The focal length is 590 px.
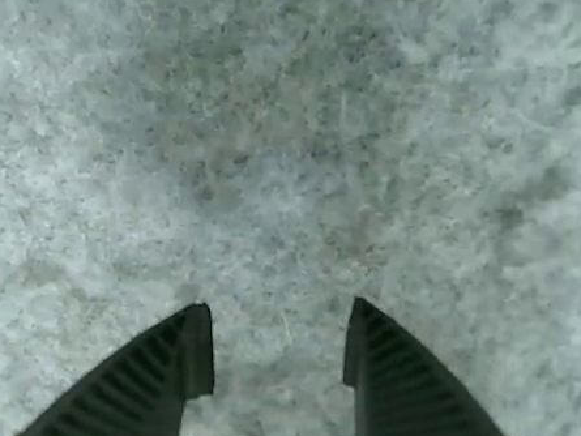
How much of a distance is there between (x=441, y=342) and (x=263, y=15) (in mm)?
95

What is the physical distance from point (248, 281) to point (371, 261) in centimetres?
3.1

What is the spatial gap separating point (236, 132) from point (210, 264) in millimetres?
34

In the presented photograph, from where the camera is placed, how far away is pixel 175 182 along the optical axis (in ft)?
0.456

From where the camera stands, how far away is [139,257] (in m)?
0.145

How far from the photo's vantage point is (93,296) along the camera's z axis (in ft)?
0.485

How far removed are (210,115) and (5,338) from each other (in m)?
0.080

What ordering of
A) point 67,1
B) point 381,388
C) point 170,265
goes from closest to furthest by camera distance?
point 381,388
point 67,1
point 170,265

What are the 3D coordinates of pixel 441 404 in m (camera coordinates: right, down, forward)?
(0.024, 0.030, 0.097)

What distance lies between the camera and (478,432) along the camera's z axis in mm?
90

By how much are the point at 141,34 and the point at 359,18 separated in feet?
0.156

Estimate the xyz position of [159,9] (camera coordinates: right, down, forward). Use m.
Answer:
(-0.028, -0.045, 0.126)

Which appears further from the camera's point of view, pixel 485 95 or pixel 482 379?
pixel 482 379

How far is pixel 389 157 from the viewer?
0.141 metres

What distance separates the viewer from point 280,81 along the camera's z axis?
0.133 metres

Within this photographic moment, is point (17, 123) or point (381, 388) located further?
point (17, 123)

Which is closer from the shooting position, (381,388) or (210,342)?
(381,388)

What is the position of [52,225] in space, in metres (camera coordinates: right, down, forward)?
(-0.058, 0.002, 0.140)

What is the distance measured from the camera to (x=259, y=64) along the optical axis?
13.1 centimetres

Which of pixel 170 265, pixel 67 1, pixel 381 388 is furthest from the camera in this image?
pixel 170 265

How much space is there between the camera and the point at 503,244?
150mm

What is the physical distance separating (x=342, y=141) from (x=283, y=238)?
0.028m

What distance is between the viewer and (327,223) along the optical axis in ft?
0.477
